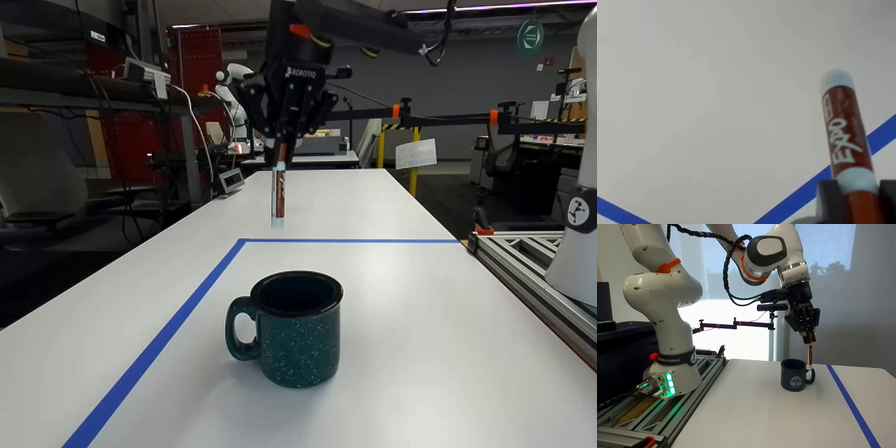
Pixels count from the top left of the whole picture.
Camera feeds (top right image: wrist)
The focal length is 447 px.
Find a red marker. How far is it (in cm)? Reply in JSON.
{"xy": [844, 128], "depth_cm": 19.6}
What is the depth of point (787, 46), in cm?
36.7
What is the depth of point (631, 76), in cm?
38.0
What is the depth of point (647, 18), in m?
0.35
